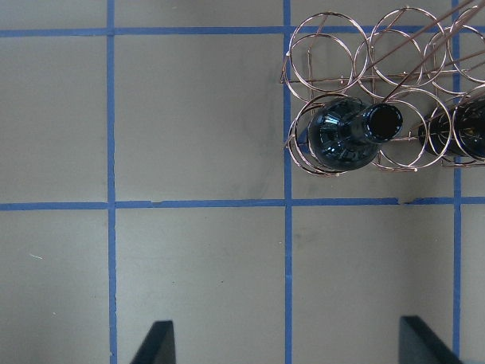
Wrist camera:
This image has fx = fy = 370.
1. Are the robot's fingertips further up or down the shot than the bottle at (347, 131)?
down
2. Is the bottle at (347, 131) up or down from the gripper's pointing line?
up
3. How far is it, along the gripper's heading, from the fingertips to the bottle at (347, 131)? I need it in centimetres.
~16.3 centimetres
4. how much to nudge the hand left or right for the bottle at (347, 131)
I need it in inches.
right 2.6 inches
